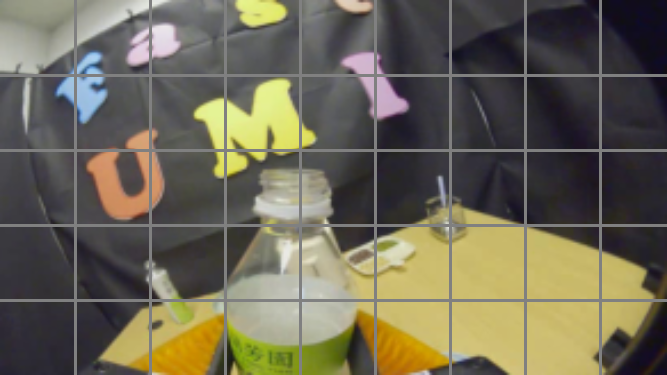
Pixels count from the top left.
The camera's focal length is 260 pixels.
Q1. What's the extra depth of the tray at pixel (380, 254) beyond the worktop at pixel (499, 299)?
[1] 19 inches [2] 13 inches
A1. [2] 13 inches

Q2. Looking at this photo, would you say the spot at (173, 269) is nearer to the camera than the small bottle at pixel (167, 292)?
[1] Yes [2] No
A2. [2] No

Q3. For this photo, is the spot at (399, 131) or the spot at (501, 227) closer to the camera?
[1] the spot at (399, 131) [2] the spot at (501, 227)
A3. [2] the spot at (501, 227)

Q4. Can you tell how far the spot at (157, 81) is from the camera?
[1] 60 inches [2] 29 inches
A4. [2] 29 inches

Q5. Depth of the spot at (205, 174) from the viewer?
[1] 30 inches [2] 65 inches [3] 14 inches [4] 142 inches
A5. [1] 30 inches

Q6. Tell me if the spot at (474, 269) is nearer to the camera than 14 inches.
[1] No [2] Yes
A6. [1] No

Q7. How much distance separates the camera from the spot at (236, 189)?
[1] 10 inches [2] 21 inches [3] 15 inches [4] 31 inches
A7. [4] 31 inches

